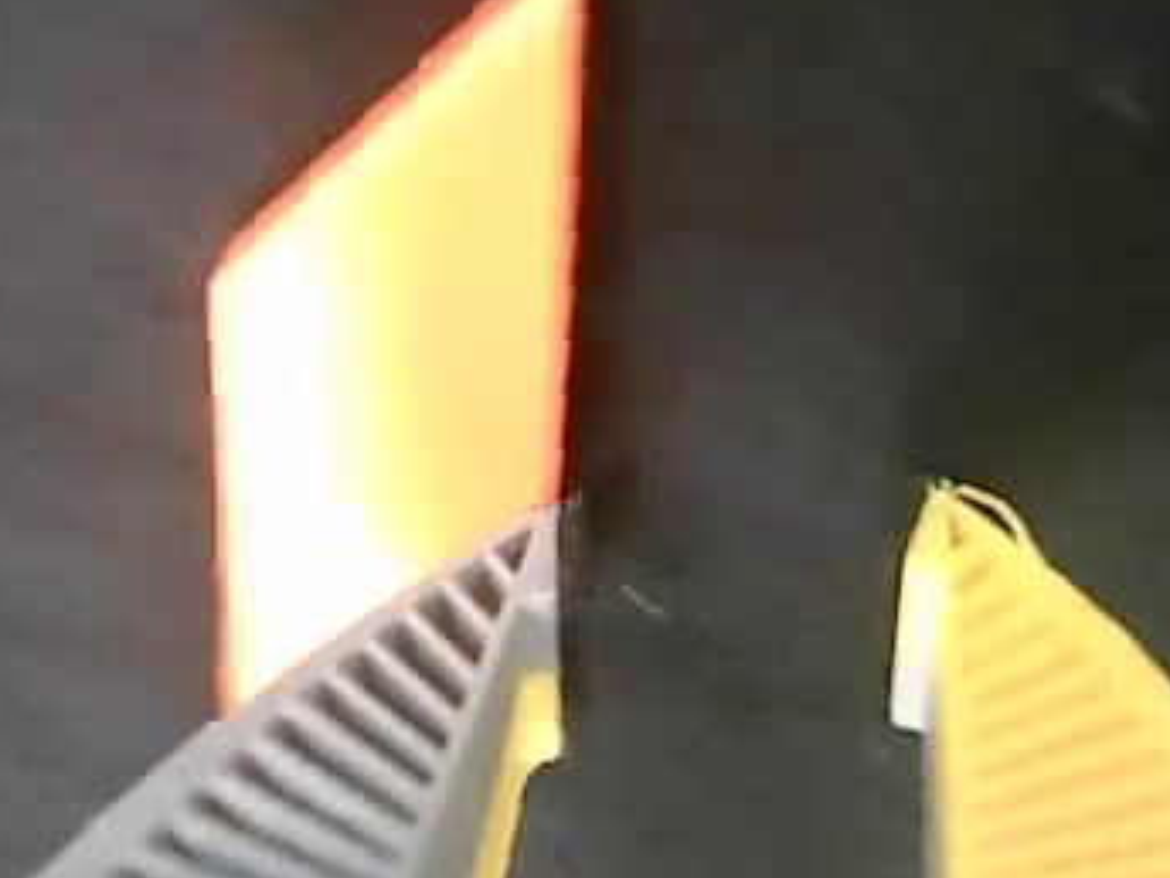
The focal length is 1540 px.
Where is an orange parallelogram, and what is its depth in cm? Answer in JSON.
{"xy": [403, 324], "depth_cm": 12.8}
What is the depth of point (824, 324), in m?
0.131
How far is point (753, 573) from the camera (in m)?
0.143
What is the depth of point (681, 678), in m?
0.148
